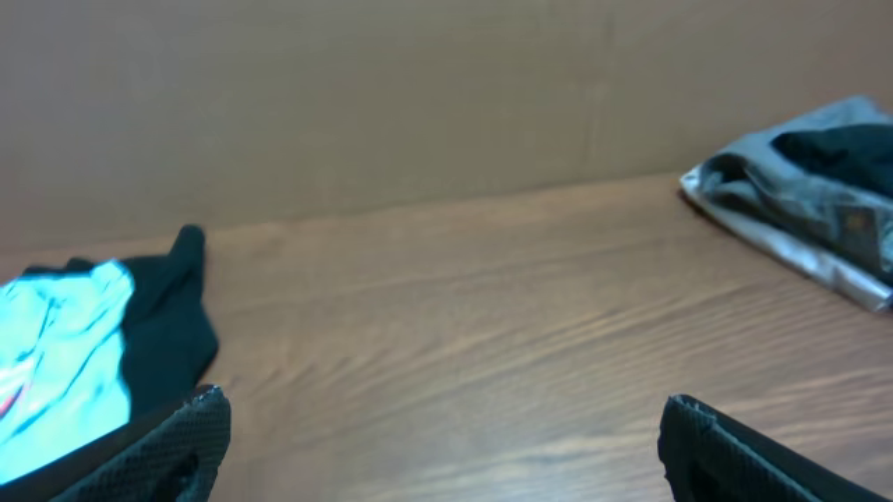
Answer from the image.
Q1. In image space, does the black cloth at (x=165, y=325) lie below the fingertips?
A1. no

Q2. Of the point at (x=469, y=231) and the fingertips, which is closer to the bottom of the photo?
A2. the fingertips

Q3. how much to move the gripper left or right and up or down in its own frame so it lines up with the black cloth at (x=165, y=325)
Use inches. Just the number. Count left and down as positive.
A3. 10.0, 6.5

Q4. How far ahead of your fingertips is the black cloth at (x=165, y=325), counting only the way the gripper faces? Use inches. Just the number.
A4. 10.4

